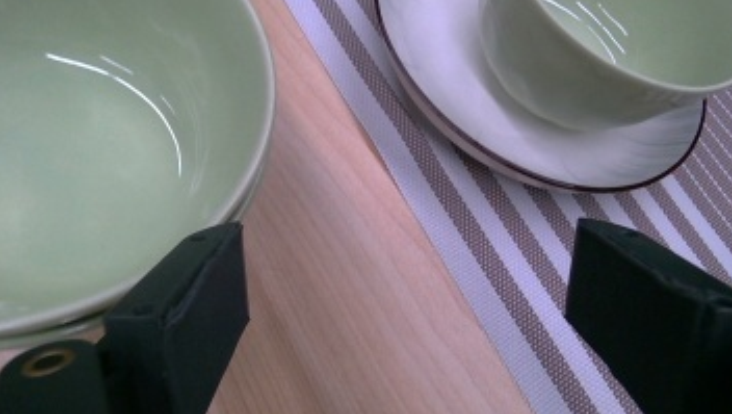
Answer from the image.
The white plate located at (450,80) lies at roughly 230 mm from the camera.
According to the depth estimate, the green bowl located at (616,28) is 244 mm from the camera.
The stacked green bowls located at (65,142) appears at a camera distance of 159 mm.
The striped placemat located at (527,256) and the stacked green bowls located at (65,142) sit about 192 mm from each other.
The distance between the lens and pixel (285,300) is 176 mm.
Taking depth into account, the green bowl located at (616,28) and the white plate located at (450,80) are 100 mm apart.
